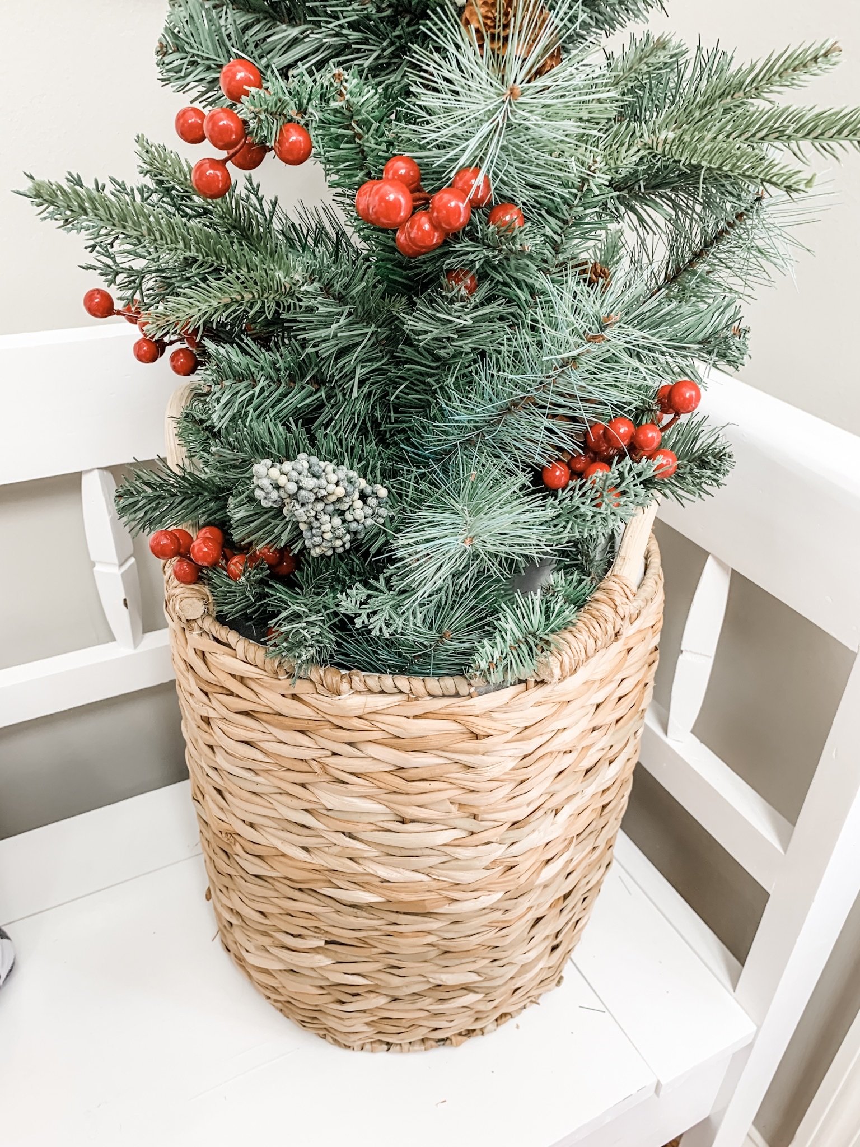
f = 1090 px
the natural fiber basket at (414, 818) span across	33 centimetres
the wicker basket rim at (553, 665) width estimate	32 centimetres
the white berry cluster at (320, 500) maximum length	8 centimetres
the natural fiber basket at (414, 818) range from camera	73 centimetres
depth reading for the basket handle at (634, 546)	79 centimetres
